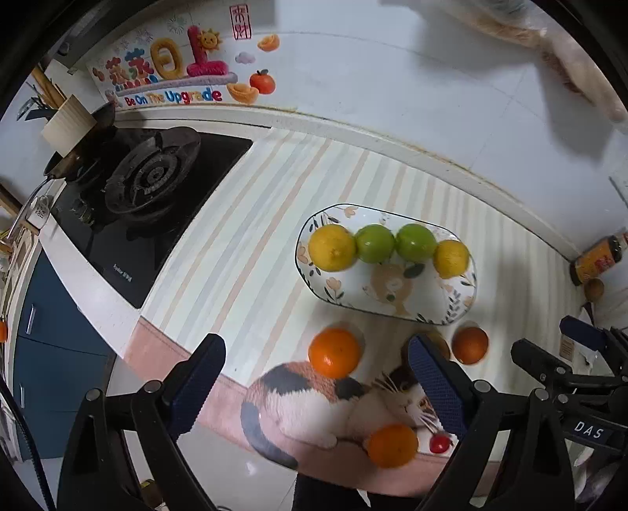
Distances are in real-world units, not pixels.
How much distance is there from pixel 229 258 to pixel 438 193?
39.5cm

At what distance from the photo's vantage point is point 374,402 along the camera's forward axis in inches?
11.00

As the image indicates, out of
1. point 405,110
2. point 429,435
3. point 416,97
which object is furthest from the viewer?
point 405,110

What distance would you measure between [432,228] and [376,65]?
28.4 centimetres

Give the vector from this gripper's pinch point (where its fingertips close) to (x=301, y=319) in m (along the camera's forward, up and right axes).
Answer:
(0.192, -0.037, -0.019)

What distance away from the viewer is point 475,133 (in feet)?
0.987

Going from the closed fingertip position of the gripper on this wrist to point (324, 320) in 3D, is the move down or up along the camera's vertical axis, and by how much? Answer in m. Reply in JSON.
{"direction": "down", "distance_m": 0.038}

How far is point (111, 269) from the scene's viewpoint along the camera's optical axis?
0.344 meters

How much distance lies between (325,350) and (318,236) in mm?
135

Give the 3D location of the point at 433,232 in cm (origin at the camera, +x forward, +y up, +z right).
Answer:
(34.9, 5.5, 18.8)

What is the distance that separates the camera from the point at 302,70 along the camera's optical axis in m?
0.330

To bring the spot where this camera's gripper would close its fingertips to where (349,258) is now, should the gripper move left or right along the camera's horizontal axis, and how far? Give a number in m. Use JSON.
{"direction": "right", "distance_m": 0.042}

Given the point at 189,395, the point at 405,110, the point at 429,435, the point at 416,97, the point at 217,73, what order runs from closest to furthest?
the point at 189,395, the point at 429,435, the point at 416,97, the point at 405,110, the point at 217,73

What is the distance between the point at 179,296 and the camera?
333 millimetres

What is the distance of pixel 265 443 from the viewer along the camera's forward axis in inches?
10.10

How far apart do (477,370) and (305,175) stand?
0.442 metres

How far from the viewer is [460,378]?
0.070 metres

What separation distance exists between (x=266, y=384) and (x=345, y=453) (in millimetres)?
147

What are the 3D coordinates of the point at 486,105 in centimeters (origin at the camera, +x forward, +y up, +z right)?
(24.4, 25.5, 26.9)

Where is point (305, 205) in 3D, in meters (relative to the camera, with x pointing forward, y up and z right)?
(0.392, 0.102, -0.017)

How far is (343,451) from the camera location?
0.253 metres

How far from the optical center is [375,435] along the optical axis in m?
0.241

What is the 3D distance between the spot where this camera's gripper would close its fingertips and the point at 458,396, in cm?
8.4

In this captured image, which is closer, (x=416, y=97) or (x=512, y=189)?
(x=416, y=97)

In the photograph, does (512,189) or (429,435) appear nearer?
(429,435)

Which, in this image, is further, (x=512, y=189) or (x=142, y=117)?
(x=142, y=117)

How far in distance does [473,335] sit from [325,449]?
9.90 inches
